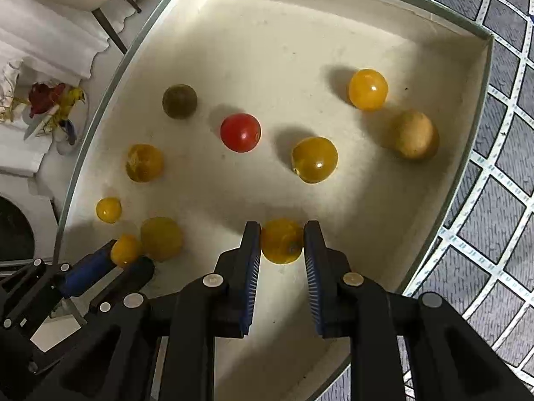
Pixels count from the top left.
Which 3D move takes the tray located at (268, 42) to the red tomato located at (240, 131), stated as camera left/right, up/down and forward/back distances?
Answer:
1.3 cm to the left, 6.2 cm down, 2.7 cm back.
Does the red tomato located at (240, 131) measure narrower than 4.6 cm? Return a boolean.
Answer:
True
